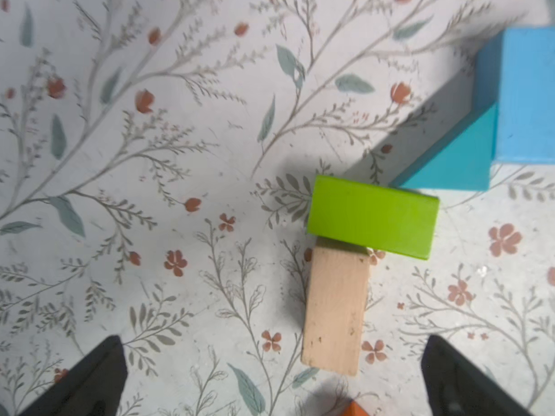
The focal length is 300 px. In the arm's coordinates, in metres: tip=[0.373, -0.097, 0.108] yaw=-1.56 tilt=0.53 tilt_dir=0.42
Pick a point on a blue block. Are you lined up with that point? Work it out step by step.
Blue block: pixel (523, 62)
Where the gripper would land: (306, 269)
Offset right in the image ≈ 0.101 m
Offset up in the image ≈ 0.099 m
Image right, in the arm's axes = (cos(yaw), sin(yaw)) = (cos(-1.56), sin(-1.56)) = (0.011, -1.000)
Image up, in the arm's axes = (-sin(yaw), cos(yaw)) = (1.000, 0.011)
Move = offset right · image right + offset up · image up = 0.101 · (0.011, -1.000) + 0.099 · (1.000, 0.011) = (0.100, -0.100) m
Target = tip + move = (0.373, -0.097) + (0.100, -0.100) = (0.473, -0.197) m
Length of the move = √(0.100² + (-0.100)²) = 0.141 m
Lined up (within 0.02 m)? 0.141 ≥ 0.02, so no
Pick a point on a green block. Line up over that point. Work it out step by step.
Green block: pixel (382, 219)
Where the gripper would land: (306, 269)
Offset right in the image ≈ 0.040 m
Offset up in the image ≈ 0.033 m
Image right, in the arm's axes = (cos(yaw), sin(yaw)) = (cos(-1.56), sin(-1.56)) = (0.011, -1.000)
Image up, in the arm's axes = (-sin(yaw), cos(yaw)) = (1.000, 0.011)
Move = offset right · image right + offset up · image up = 0.040 · (0.011, -1.000) + 0.033 · (1.000, 0.011) = (0.033, -0.040) m
Target = tip + move = (0.373, -0.097) + (0.033, -0.040) = (0.406, -0.137) m
Length of the move = √(0.033² + (-0.040)²) = 0.052 m
Already lined up (within 0.02 m)? 0.052 ≥ 0.02, so no
